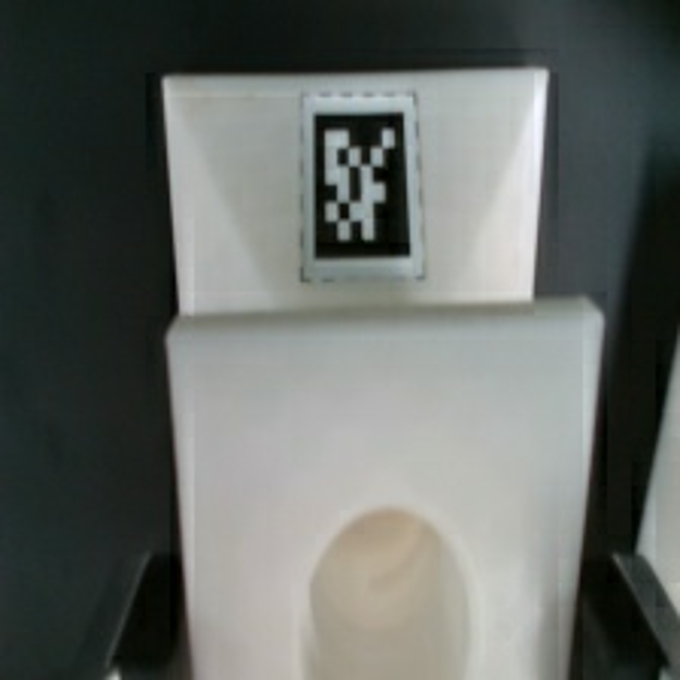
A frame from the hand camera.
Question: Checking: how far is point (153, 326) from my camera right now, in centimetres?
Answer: Somewhere near 12.5 cm.

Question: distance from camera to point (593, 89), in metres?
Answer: Roughly 0.120 m from the viewpoint.

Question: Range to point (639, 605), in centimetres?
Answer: I'd estimate 8.6 cm.

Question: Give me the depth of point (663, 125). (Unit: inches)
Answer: It's roughly 4.8 in from the lens.

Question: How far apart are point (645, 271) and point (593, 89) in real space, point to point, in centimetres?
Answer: They're about 3.3 cm apart.

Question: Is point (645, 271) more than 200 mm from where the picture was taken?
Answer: No.

